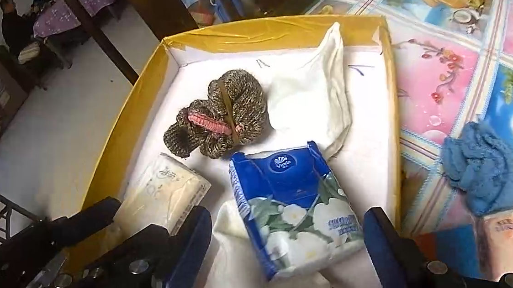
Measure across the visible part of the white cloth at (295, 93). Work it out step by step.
Real span ~ 6.2 cm
Endpoints: (266, 97), (345, 89)
Apparent span = sqrt((345 - 266)**2 + (97 - 89)**2) = 79 px
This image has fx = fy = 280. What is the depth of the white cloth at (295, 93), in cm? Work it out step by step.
Distance from the camera = focal length * real span / apparent span = 280 * 6.2 / 79 = 22.0 cm
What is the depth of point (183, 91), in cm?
28.2
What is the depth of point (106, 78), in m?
2.05
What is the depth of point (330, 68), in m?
0.21
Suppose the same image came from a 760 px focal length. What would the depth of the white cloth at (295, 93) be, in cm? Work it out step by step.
Distance from the camera = focal length * real span / apparent span = 760 * 6.2 / 79 = 59.6 cm
